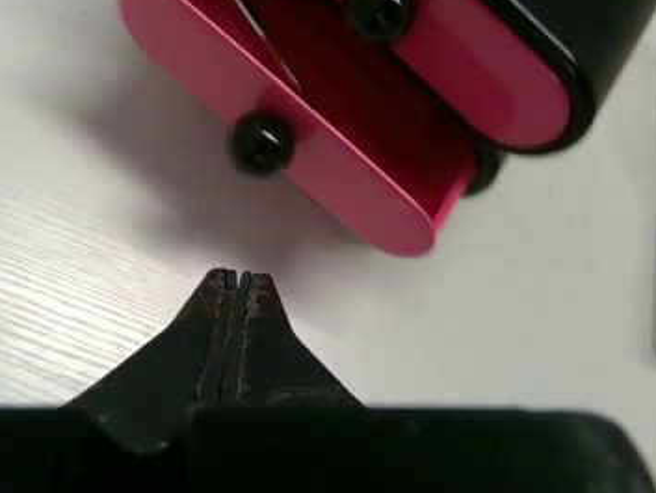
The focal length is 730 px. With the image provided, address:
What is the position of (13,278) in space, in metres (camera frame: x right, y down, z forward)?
(-0.152, 0.015, 0.342)

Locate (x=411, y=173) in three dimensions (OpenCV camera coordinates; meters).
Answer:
(0.039, -0.035, 0.353)

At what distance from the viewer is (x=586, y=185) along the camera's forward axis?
21.02 inches

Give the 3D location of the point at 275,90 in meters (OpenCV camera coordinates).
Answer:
(-0.022, -0.066, 0.303)

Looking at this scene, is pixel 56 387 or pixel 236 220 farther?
pixel 236 220

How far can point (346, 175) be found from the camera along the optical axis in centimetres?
32.3

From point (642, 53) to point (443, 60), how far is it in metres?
0.370

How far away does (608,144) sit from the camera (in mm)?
556

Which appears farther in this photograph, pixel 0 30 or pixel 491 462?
pixel 0 30

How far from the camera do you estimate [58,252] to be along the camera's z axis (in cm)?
35.5

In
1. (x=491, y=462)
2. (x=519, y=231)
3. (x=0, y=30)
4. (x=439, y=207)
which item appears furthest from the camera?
(x=519, y=231)

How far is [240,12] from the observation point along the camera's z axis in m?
0.348

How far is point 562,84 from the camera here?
289 millimetres

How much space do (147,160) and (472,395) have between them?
0.762 ft

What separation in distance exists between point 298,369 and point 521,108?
240 millimetres

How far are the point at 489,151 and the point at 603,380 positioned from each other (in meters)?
0.223

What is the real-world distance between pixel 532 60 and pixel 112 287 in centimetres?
22.3

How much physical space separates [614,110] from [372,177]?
33.2 cm

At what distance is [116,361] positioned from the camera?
0.355 metres

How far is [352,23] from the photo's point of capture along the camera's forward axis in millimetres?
284

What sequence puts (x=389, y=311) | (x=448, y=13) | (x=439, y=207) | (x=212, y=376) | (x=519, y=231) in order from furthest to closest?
(x=519, y=231) > (x=389, y=311) > (x=439, y=207) > (x=448, y=13) > (x=212, y=376)

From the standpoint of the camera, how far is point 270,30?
0.350 m

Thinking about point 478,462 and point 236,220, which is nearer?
point 478,462
